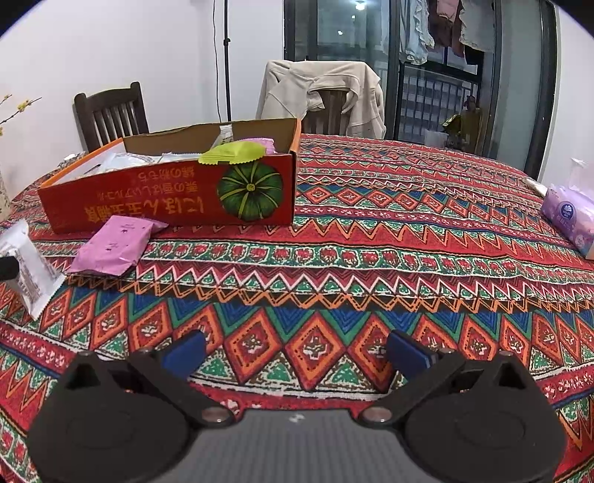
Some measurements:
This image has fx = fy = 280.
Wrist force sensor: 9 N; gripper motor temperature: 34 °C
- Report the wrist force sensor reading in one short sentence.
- The wrist force sensor reads 9 N.
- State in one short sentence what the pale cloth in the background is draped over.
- The pale cloth is draped over a dark wooden chair.
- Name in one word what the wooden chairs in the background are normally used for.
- Sitting
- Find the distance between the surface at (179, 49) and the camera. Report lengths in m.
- 1.136 meters
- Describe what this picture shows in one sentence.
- A black gripper faces a table covered with a colorful patterned cloth, with a red cardboard box and several small packets on it, and chairs and glass doors behind.
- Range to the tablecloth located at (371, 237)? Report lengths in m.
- 0.244 meters
